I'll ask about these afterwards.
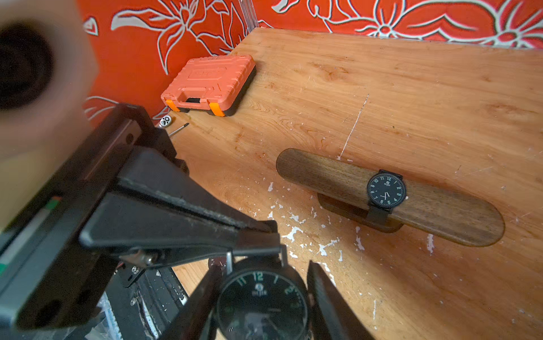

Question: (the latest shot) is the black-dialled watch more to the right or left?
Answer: right

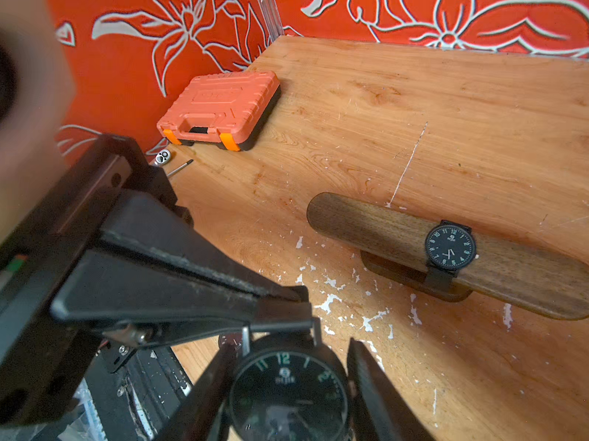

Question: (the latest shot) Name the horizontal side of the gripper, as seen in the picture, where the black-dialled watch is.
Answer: right

